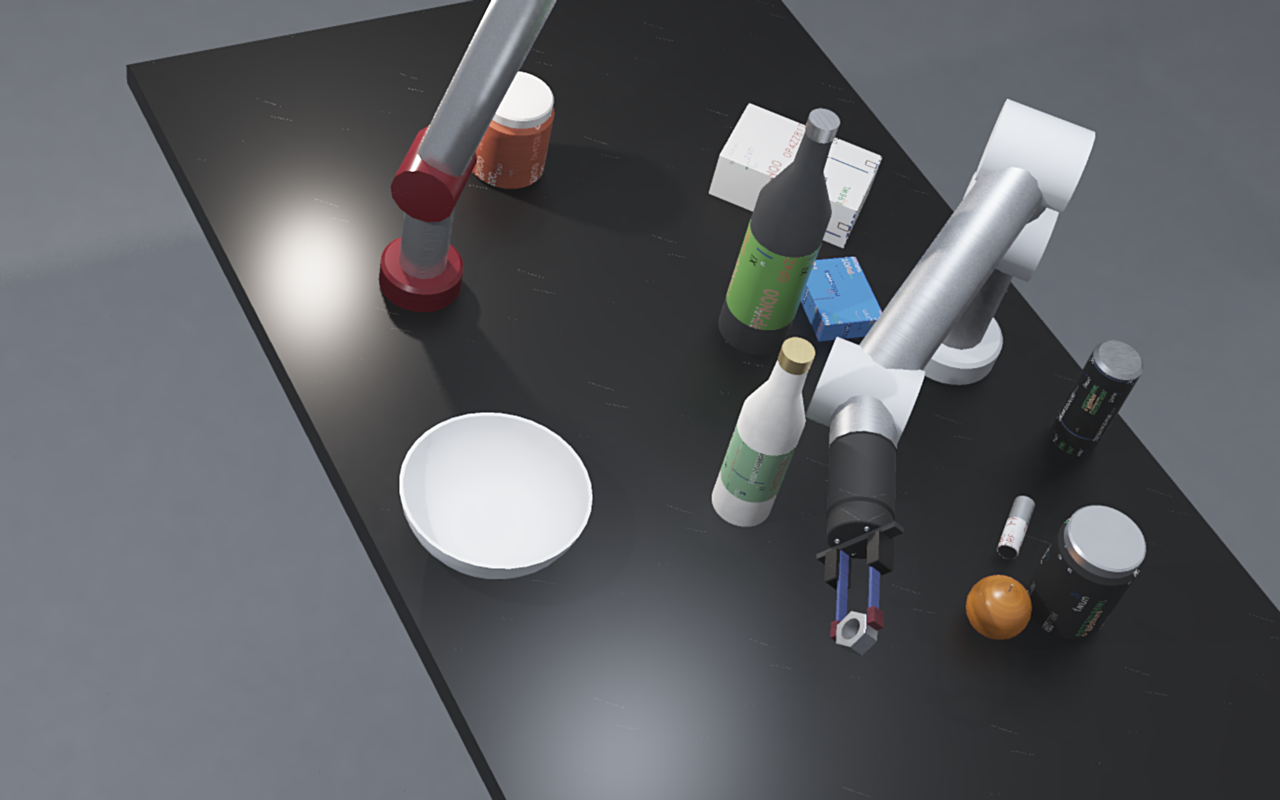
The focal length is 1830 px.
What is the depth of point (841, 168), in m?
2.075
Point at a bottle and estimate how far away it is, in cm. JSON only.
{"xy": [781, 245], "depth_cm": 182.8}
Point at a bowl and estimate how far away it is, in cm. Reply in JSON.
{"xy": [494, 495], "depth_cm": 176.4}
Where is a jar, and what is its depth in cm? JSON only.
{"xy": [517, 136], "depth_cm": 197.7}
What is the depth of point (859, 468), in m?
1.681
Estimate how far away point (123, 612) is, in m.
2.544
